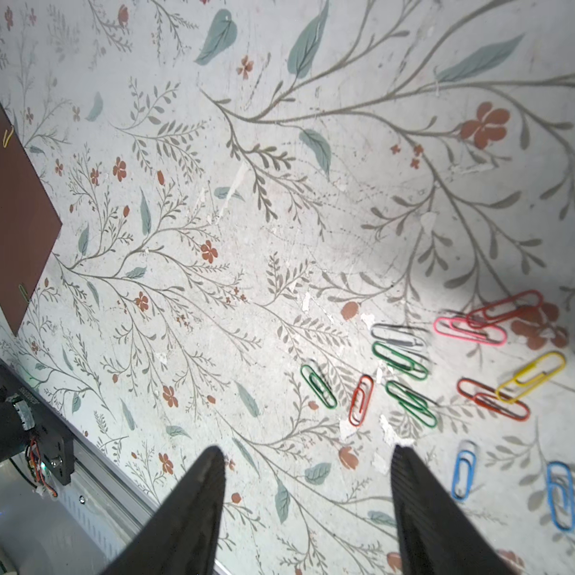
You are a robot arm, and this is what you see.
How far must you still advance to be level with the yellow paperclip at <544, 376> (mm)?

36

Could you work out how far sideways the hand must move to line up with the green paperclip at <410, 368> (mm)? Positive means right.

+46

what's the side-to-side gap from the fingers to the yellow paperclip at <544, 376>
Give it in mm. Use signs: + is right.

+91

